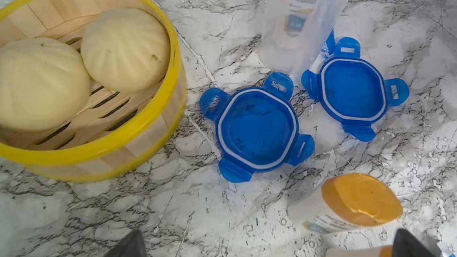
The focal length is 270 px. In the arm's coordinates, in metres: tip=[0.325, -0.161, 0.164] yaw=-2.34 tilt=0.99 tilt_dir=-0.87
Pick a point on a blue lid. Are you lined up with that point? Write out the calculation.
Blue lid: pixel (260, 140)
Where the gripper would land if it went straight down: (234, 247)
Gap right in the picture ≈ 0.022 m
Gap up in the picture ≈ 0.088 m
Picture right, in the arm's axes = (cos(yaw), sin(yaw)) = (cos(-2.34), sin(-2.34)) = (-0.696, -0.718)
Picture up, in the arm's axes = (-sin(yaw), cos(yaw)) = (0.718, -0.696)
Move = gap right × picture right + gap up × picture up = 0.022 × (-0.696, -0.718) + 0.088 × (0.718, -0.696) = (0.048, -0.077) m
New position = tip + move = (0.325, -0.161) + (0.048, -0.077) = (0.373, -0.238) m
Distance to move = √(0.048² + (-0.077)²) = 0.091 m
Lined up (within 0.02 m)? 0.091 ≥ 0.02, so no
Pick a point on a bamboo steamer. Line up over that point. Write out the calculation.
Bamboo steamer: pixel (150, 112)
Where the gripper would land if it went straight down: (234, 247)
Gap right in the picture ≈ -0.072 m
Gap up in the picture ≈ 0.085 m
Picture right, in the arm's axes = (cos(yaw), sin(yaw)) = (cos(-2.34), sin(-2.34)) = (-0.696, -0.718)
Picture up, in the arm's axes = (-sin(yaw), cos(yaw)) = (0.718, -0.696)
Move = gap right × picture right + gap up × picture up = -0.072 × (-0.696, -0.718) + 0.085 × (0.718, -0.696) = (0.111, -0.007) m
New position = tip + move = (0.325, -0.161) + (0.111, -0.007) = (0.436, -0.168) m
Distance to move = √(0.111² + (-0.007)²) = 0.111 m
Already lined up (within 0.02 m)? 0.111 ≥ 0.02, so no
